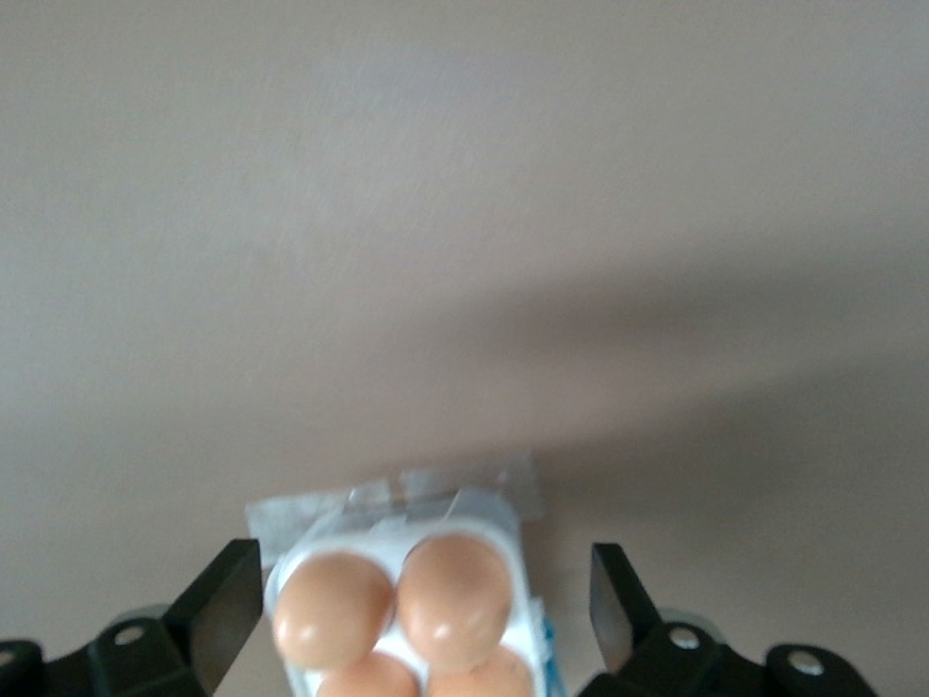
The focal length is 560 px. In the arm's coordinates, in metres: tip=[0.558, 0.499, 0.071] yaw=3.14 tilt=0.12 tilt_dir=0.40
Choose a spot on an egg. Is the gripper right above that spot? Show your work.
Egg: at (456, 584)
Going straight down, the gripper lands at: (461, 462)
Gap right in the picture ≈ 0.004 m
Gap up in the picture ≈ -0.023 m
Picture right, in the arm's axes = (cos(yaw), sin(yaw)) = (cos(3.14), sin(3.14)) = (-1.000, 0.002)
Picture up, in the arm's axes = (-sin(yaw), cos(yaw)) = (-0.002, -1.000)
Move = gap right × picture right + gap up × picture up = 0.004 × (-1.000, 0.002) + (-0.023) × (-0.002, -1.000) = (-0.004, 0.023) m
Goal = tip + move = (0.558, 0.499) + (-0.004, 0.023) = (0.554, 0.522) m
Length of the move = √((-0.004)² + 0.023²) = 0.023 m
Lined up (within 0.02 m)? 0.023 ≥ 0.02, so no
